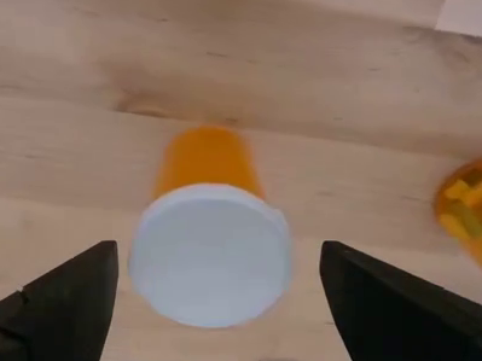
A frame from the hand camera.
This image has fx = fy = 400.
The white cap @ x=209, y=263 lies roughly 0.2in from the fingertips.
